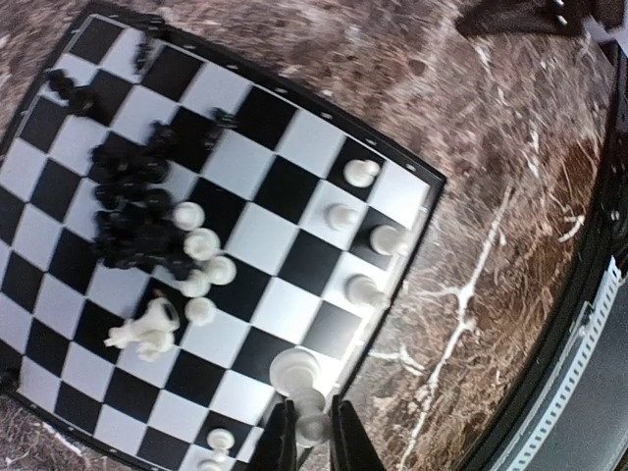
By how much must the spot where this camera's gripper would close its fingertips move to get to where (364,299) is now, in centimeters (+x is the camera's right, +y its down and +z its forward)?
(3.2, -1.8, 9.8)

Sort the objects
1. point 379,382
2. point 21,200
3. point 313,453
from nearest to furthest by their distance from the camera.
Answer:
point 313,453 → point 21,200 → point 379,382

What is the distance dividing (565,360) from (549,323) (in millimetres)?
63

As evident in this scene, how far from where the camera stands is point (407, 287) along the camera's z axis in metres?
0.23

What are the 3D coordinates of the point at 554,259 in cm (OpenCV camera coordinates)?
(24.0, 2.2, 26.3)

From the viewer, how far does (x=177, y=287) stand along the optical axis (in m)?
0.18

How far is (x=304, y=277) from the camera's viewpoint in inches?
7.70

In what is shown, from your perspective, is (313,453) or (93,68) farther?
(93,68)

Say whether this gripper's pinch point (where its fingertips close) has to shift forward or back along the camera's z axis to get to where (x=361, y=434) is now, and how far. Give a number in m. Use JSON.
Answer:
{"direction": "back", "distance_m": 0.022}

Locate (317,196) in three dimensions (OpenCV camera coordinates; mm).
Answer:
(7, -23, 196)

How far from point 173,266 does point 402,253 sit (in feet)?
0.45

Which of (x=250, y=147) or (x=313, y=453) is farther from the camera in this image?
(x=250, y=147)

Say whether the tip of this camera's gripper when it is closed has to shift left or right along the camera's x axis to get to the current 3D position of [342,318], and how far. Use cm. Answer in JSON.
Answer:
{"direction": "right", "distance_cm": 2.0}

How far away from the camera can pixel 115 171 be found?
0.16 metres

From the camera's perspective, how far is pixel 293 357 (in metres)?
0.12

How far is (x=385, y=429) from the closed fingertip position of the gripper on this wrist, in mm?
179

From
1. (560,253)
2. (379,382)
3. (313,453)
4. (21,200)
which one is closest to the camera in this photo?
(313,453)

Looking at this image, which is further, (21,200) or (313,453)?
(21,200)

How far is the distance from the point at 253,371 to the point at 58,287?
0.13 meters

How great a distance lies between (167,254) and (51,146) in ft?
0.35

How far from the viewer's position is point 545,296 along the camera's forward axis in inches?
10.29

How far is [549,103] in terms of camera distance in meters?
0.26

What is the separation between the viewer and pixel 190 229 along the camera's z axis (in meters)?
0.18

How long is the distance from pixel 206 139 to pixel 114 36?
0.332 ft

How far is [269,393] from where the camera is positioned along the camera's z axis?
193 millimetres

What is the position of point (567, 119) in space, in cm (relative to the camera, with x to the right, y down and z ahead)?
(27.7, -12.4, 26.6)

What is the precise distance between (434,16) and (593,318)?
0.36 m
